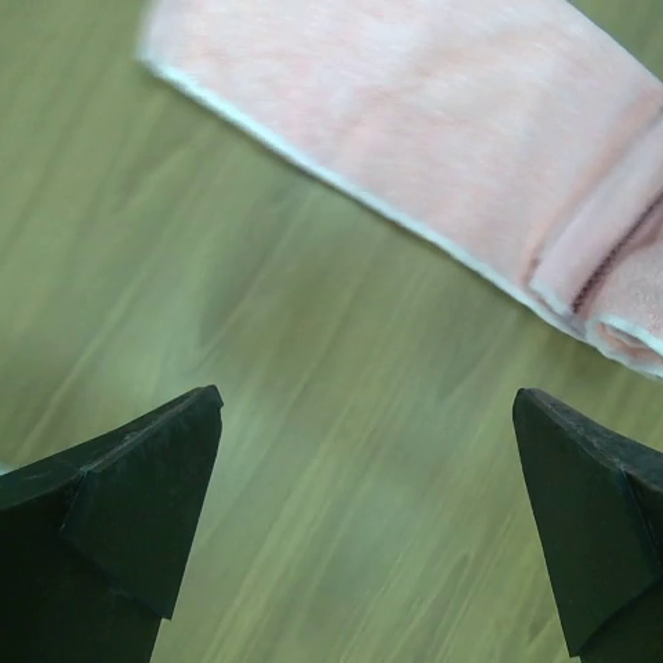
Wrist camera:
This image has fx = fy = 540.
- To center the gripper on the pink towel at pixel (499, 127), go left or right?
- Right
- What is the remaining forward travel for the fingers to reach the pink towel?
- Roughly 23.3 cm
